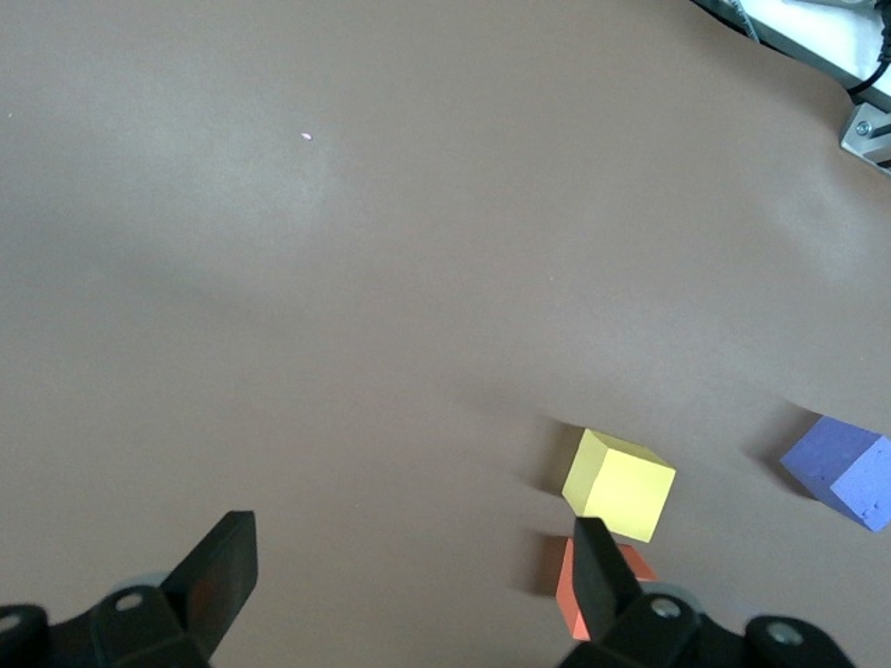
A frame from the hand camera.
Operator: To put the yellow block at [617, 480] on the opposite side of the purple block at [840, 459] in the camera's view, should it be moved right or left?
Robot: right
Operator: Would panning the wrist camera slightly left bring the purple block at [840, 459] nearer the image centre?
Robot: no
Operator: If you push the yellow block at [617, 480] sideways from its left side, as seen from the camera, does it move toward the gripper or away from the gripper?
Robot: away from the gripper
